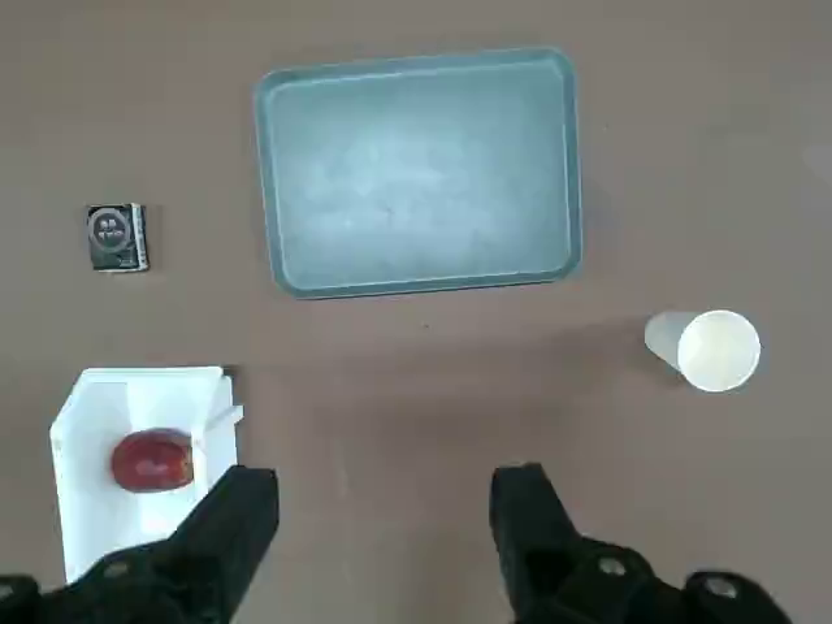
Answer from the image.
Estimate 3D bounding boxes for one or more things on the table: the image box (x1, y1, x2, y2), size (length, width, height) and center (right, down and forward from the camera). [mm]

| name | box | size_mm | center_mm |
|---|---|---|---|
| white cup | [645, 309, 762, 393] | [77, 72, 107] | [288, 32, 521] |

